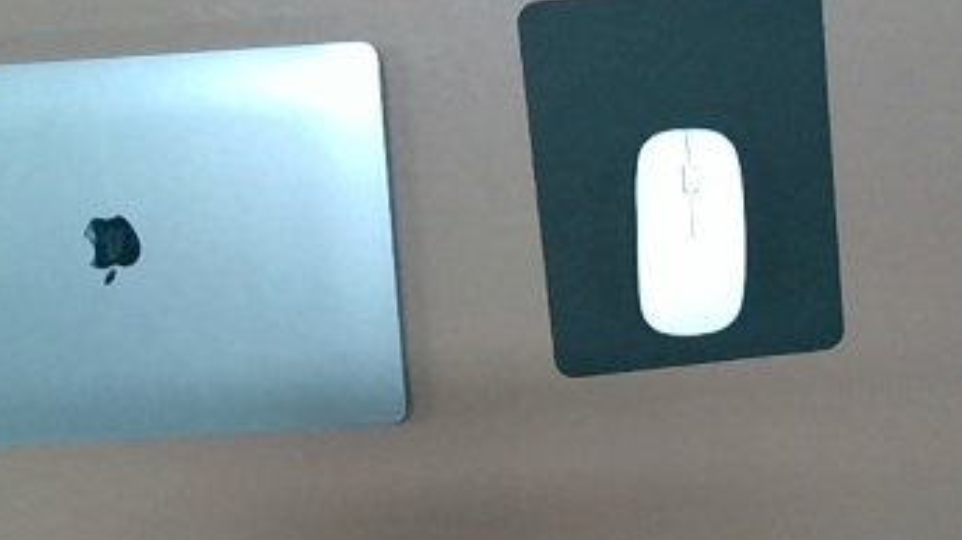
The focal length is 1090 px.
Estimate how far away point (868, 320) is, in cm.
60.4
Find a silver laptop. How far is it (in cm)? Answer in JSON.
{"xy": [102, 247], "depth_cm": 59.2}
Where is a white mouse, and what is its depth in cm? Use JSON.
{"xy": [686, 174], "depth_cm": 58.8}
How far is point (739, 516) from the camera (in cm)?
62.4
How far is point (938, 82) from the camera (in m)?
0.582
